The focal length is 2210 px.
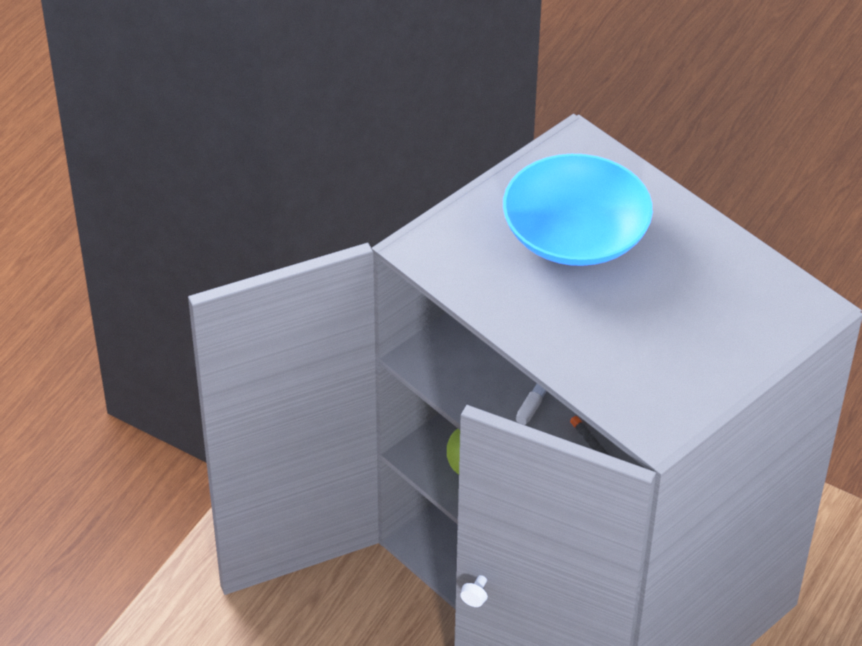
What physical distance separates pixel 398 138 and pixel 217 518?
1.19m

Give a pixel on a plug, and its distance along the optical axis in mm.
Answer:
(530, 405), 2297 mm

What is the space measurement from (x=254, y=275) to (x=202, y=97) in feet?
1.10

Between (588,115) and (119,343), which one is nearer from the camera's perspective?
(119,343)

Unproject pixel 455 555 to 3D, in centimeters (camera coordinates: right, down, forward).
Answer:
(2.9, 27.3, 258.7)

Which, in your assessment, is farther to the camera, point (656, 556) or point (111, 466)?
point (111, 466)

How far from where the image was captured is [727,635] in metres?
2.44

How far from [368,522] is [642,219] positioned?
554 mm

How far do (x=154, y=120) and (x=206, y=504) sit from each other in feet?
2.61

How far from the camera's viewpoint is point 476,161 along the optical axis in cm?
384.8

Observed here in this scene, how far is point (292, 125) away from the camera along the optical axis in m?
3.15

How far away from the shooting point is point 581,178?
2.28 m

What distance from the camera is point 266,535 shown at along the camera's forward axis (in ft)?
8.22

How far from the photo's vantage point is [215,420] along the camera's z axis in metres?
2.32

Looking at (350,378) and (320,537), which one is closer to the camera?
(350,378)

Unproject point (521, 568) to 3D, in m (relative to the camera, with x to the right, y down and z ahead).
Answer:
(0.091, 0.248, 2.228)

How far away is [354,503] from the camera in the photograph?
8.302 ft

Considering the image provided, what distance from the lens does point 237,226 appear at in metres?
3.27
